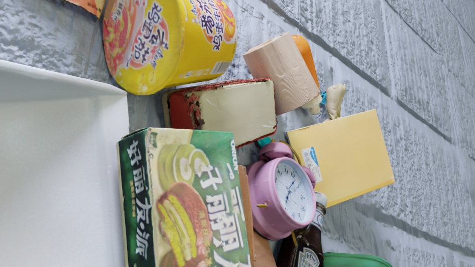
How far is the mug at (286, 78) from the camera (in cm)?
72.8
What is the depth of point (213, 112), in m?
0.583
